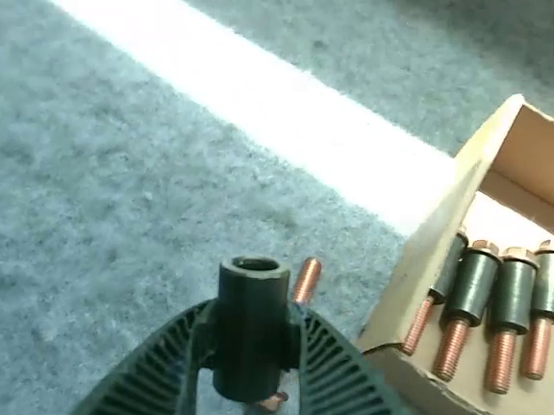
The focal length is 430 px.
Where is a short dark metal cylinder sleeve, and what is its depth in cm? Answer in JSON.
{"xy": [249, 311], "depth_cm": 11.4}
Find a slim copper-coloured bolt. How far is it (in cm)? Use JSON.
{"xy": [504, 340], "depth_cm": 21.2}
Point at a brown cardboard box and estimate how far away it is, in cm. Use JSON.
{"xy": [508, 192], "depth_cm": 26.2}
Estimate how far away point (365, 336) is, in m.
0.198
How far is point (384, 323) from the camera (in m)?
0.183
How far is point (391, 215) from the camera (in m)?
0.243
